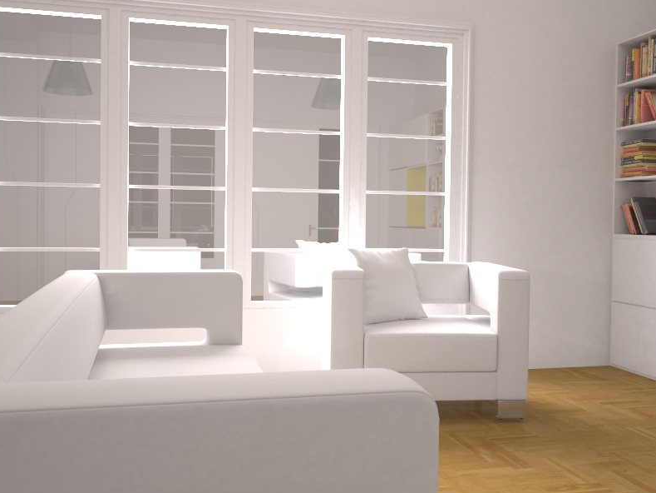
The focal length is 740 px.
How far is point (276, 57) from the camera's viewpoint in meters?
5.02

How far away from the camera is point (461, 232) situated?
5.32 metres

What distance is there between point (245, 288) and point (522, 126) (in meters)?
2.36

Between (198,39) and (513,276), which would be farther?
(198,39)

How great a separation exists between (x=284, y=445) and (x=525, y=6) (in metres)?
5.02

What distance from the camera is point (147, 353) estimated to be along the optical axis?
3.16 meters

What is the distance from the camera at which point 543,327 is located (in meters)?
5.52

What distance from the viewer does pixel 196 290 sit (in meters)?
3.44

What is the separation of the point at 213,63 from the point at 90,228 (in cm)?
135

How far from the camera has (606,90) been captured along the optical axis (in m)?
5.57

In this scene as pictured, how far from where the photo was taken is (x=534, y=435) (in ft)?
12.5

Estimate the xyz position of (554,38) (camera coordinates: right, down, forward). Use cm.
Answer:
(170, -155, 545)

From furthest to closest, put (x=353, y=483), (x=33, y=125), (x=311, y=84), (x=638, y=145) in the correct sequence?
(x=638, y=145)
(x=311, y=84)
(x=33, y=125)
(x=353, y=483)

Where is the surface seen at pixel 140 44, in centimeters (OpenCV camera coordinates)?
(-122, -131, 480)

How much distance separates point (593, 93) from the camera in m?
5.55

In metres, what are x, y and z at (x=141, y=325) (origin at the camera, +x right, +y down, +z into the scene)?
(-0.85, 0.36, 3.39)

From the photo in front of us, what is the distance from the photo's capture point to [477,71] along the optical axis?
531 cm

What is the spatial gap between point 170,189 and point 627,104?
3459mm

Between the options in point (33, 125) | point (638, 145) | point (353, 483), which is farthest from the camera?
point (638, 145)

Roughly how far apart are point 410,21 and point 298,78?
0.90m

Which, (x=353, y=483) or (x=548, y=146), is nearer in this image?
(x=353, y=483)

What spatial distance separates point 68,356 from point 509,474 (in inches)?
82.7

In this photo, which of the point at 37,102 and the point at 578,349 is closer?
the point at 37,102
